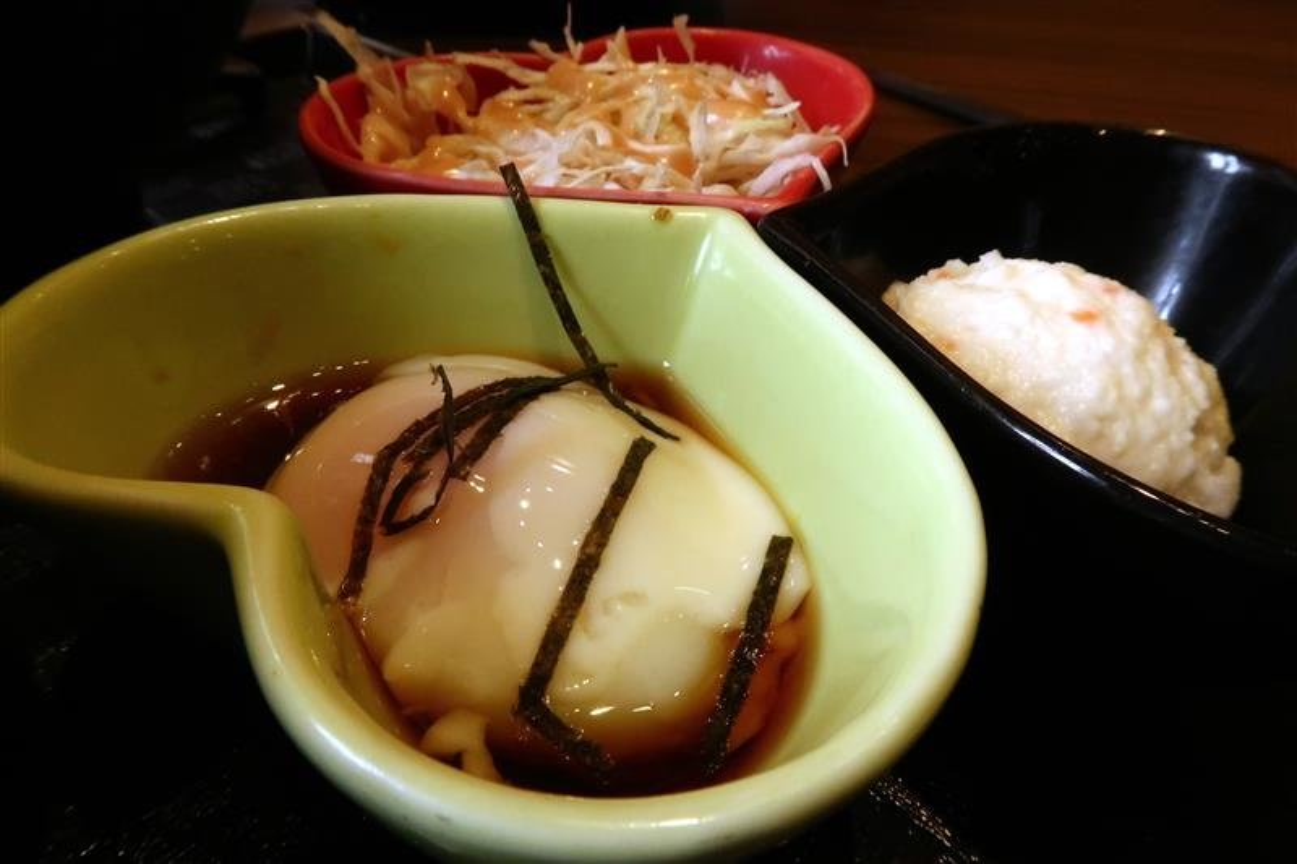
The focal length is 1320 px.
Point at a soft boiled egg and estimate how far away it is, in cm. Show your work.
Location: (522, 564)
Edges: (274, 477), (790, 652)
Size in pixels = √((790 - 274)² + (652 - 477)²) = 545 px
Physical size ≈ 5.4 cm
Distance from the camera = focal length · physical size / size in pixels = 1320 · 5.4 / 545 = 13.1 cm
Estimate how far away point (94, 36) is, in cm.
15.0
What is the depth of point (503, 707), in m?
0.126
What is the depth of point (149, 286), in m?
0.137
